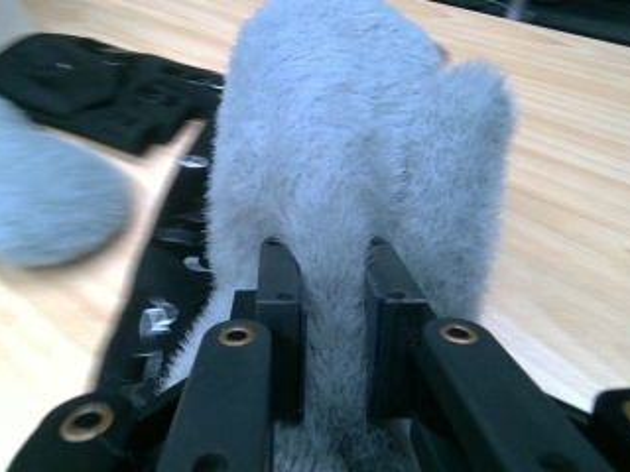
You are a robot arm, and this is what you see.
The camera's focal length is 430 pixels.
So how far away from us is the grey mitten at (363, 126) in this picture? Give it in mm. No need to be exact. approximately 113 millimetres
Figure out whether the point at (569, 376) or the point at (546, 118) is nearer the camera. the point at (569, 376)
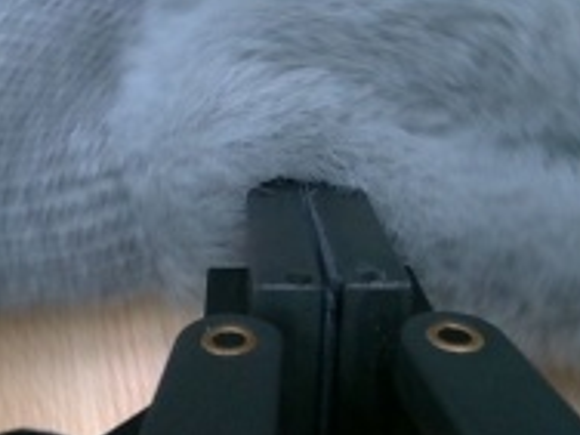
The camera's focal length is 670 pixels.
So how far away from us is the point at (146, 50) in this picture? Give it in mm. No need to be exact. approximately 120 millimetres
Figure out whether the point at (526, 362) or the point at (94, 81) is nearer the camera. the point at (526, 362)
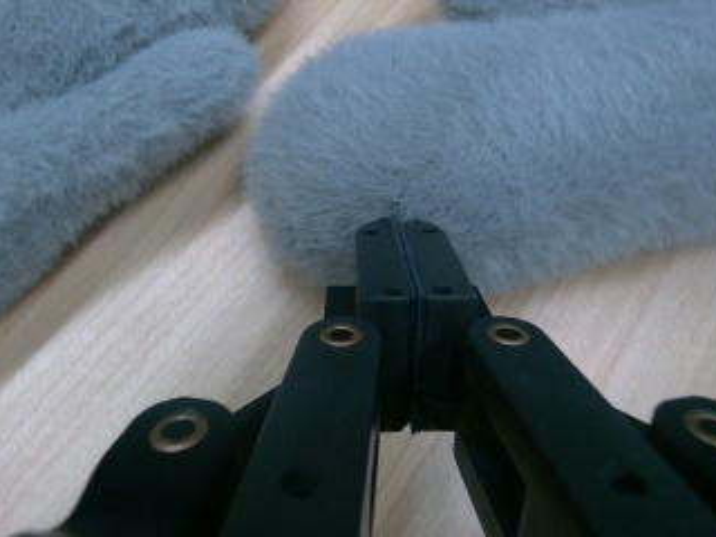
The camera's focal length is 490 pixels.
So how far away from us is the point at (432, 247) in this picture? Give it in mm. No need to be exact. approximately 98 millimetres
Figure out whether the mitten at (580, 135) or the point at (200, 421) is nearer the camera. the point at (200, 421)
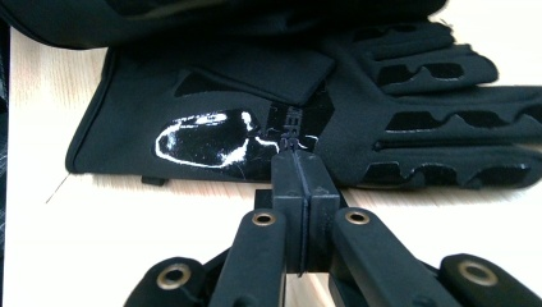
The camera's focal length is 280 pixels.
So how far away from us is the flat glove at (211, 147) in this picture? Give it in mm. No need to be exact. approximately 125 millimetres
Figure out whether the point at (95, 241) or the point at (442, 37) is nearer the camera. the point at (95, 241)
